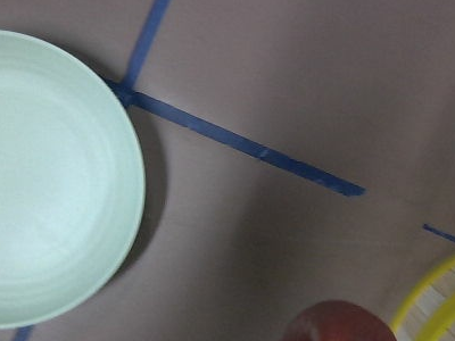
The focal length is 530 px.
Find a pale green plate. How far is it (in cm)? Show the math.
Position in the image: (33, 164)
Opposite edges: (34, 39), (34, 322)
Apparent size = 322 - 39 = 283 px
Real size ~ 18.6 cm
Depth = focal length * real size / apparent size = 530 * 18.6 / 283 = 34.8 cm
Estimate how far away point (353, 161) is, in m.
0.385
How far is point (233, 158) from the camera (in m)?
0.377
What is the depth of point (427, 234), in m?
0.397
